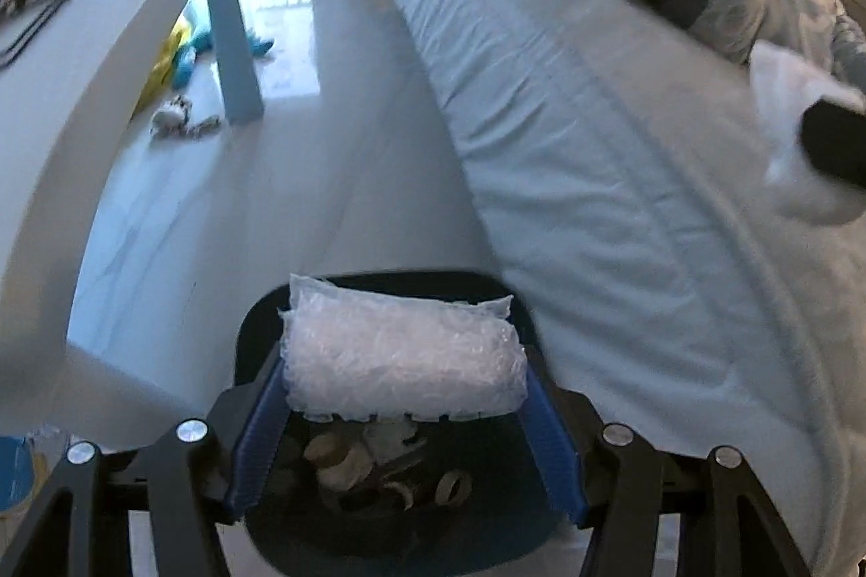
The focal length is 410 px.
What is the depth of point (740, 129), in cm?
20.1
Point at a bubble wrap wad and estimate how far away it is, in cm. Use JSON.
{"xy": [399, 362], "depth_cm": 10.0}
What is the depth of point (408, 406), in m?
0.098
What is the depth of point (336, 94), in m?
0.841
